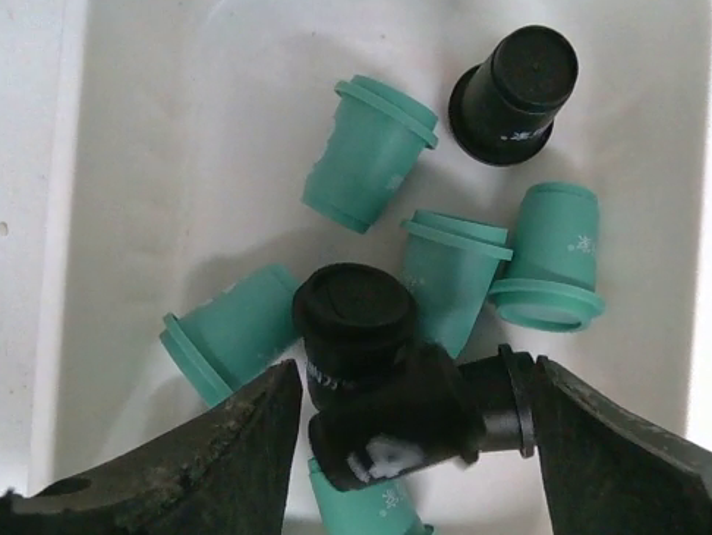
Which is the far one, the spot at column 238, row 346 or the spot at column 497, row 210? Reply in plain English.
The spot at column 497, row 210 is deeper.

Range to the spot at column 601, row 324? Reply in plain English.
Roughly 18.3 centimeters.

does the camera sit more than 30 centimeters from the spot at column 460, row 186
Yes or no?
No

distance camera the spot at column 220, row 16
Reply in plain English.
Around 19.7 centimeters.

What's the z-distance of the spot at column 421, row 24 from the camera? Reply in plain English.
I'd estimate 20.1 centimeters.

